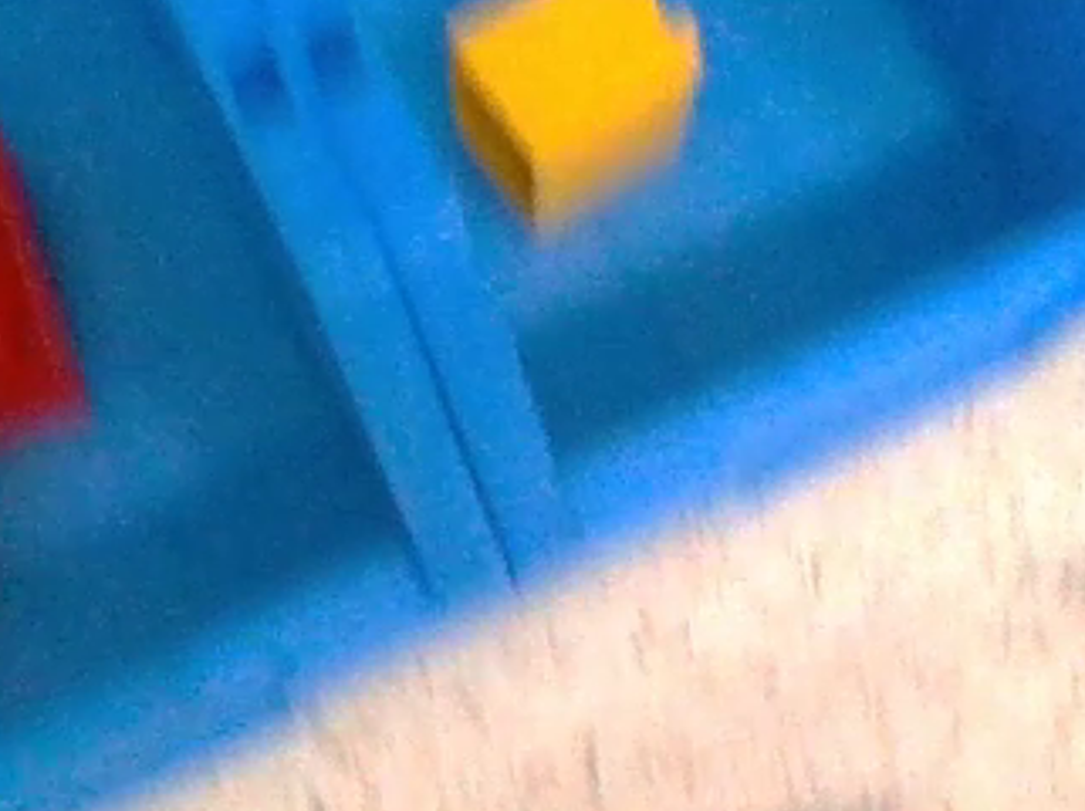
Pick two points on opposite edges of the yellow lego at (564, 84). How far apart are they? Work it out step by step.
Physical size ~ 5.0 cm
Edge pixels: (466, 143), (681, 14)
Apparent size = sqrt((681 - 466)**2 + (143 - 14)**2) = 251 px
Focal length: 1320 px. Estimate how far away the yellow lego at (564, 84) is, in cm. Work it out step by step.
Distance from the camera = focal length * physical size / apparent size = 1320 * 5.0 / 251 = 26.3 cm
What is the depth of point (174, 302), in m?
0.277
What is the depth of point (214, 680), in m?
0.212
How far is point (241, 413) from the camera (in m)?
0.273
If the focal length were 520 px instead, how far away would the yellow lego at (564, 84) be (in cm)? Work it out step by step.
Distance from the camera = focal length * physical size / apparent size = 520 * 5.0 / 251 = 10.4 cm
